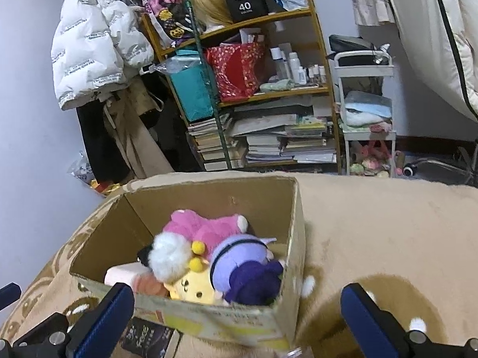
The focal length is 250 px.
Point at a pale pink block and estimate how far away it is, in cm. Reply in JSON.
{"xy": [123, 275], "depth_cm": 25.5}
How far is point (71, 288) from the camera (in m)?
0.368
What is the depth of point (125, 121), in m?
1.049
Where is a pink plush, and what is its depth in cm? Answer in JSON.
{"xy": [207, 225], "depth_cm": 29.7}
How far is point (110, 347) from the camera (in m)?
0.077
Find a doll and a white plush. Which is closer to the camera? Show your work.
Doll: at (242, 265), depth ≈ 21.5 cm
White plush: at (171, 255), depth ≈ 26.4 cm
Depths: 21.5 < 26.4
Closer to the camera: doll
